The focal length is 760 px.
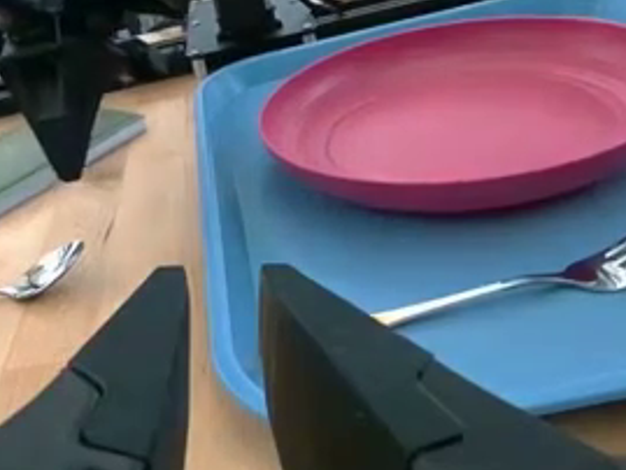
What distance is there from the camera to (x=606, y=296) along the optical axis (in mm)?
376

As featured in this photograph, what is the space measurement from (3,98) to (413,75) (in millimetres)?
405

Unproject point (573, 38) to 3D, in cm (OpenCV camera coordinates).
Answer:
(17.4, -13.6, 54.9)

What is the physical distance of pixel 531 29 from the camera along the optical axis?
0.571m

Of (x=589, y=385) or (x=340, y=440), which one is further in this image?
(x=589, y=385)

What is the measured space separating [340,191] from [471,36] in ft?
0.715

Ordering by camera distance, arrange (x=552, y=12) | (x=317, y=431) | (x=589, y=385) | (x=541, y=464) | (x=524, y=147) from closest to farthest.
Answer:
(x=541, y=464) < (x=317, y=431) < (x=589, y=385) < (x=524, y=147) < (x=552, y=12)

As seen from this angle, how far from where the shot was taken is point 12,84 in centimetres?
40.7

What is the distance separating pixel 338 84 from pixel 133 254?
21.0 centimetres

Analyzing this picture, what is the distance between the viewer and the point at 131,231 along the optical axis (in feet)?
1.609

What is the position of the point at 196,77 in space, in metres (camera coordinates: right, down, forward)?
(-0.112, -0.151, 0.710)

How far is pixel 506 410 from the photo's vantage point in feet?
0.235

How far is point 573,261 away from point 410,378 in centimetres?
33.8

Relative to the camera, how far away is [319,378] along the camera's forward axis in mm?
82

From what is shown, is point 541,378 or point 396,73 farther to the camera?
point 396,73

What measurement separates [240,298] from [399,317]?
3.10 inches

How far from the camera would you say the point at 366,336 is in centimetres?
8.4

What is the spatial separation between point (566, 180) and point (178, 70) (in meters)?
0.435

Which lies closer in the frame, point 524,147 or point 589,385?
point 589,385

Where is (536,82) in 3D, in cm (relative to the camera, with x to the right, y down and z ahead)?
(14.8, -10.5, 54.3)

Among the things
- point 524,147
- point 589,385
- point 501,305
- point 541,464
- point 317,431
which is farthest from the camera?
point 524,147

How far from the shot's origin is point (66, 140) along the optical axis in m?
0.418

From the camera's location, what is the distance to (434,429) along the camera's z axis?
0.066m
